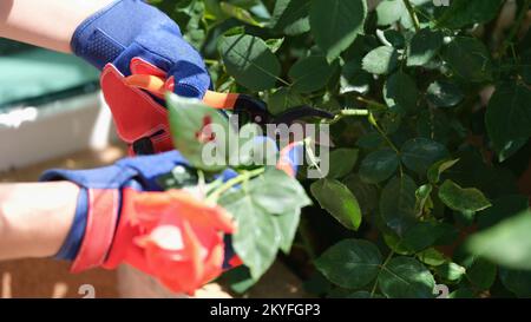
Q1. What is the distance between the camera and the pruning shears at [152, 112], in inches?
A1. Its depth is about 46in.

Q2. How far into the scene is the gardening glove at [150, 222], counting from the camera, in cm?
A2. Roughly 94cm from the viewpoint.

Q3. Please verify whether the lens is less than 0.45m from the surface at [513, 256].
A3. no

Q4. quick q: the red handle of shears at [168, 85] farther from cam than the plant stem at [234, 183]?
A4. yes

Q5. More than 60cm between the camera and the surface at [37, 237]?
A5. yes

